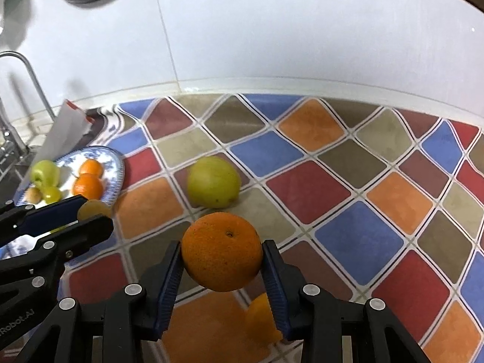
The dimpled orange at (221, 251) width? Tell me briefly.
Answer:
Probably around 1.5 inches.
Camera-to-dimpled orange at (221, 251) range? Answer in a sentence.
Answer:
That's 3.9 inches.
